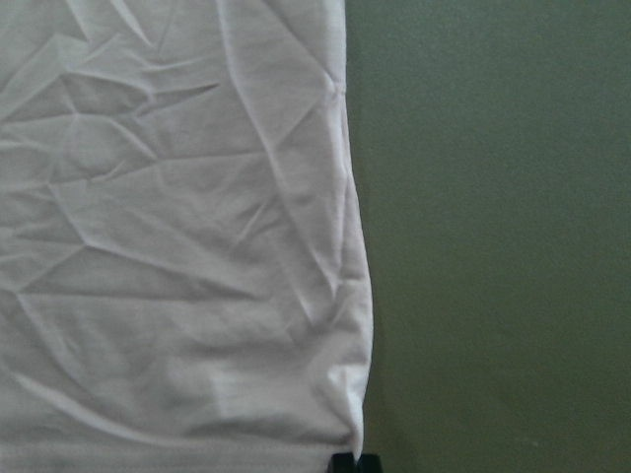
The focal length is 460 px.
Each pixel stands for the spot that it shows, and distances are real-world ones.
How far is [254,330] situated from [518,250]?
0.097 meters

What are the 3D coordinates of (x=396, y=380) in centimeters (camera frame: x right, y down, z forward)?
(2.8, 5.1, 15.8)

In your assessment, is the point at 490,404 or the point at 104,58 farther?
the point at 104,58

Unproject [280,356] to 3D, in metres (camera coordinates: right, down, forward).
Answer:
(-0.013, 0.043, 0.162)

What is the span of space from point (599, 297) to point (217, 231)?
0.136 m

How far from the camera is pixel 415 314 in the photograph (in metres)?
0.160

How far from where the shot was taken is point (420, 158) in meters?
0.164

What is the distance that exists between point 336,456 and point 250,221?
8.7 cm

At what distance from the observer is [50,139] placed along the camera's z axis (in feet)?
0.574

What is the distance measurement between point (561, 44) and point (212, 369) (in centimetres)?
17.1

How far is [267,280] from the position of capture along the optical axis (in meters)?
0.164

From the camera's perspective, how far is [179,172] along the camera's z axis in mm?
171

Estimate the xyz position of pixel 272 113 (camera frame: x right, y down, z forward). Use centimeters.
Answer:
(-1.6, -4.5, 17.0)

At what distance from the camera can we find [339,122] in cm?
16.7

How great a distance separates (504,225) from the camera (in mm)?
160

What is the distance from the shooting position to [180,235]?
6.64 inches

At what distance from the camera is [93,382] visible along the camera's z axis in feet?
0.545

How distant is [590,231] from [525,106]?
4.9cm

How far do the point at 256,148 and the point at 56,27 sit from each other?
9.5 centimetres
